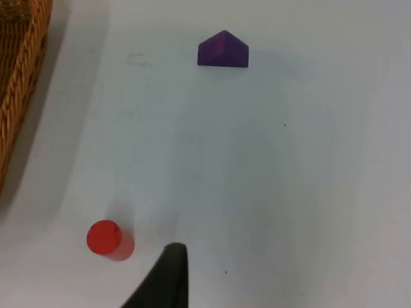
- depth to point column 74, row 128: 17 in.
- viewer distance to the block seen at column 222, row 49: 17 in.
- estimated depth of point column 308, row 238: 15 in.
